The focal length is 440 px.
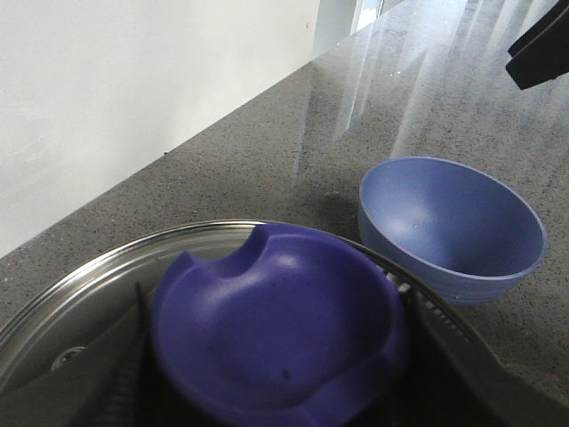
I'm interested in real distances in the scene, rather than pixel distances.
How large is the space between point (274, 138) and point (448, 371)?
0.450m

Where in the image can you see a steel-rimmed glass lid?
(80, 294)

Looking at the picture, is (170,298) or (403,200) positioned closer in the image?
(170,298)

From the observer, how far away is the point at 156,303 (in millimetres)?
100

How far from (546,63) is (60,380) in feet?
0.964

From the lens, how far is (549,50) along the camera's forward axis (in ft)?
0.846

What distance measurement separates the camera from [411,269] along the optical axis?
32.2cm

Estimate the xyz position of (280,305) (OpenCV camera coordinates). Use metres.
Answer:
(-0.001, 0.027, 0.109)

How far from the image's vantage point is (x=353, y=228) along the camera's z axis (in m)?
0.419

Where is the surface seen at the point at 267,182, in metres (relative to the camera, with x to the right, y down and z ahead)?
(-0.019, -0.014, 0.458)

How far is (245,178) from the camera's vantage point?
46.0cm

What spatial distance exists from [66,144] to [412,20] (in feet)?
2.661

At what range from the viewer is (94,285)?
0.168 meters

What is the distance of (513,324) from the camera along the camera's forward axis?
1.165 feet

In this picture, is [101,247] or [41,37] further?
[101,247]

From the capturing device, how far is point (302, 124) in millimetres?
557

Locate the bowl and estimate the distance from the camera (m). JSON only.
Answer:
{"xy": [452, 227], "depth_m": 0.416}

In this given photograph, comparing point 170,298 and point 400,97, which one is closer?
point 170,298

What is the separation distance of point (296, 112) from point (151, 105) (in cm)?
20.9
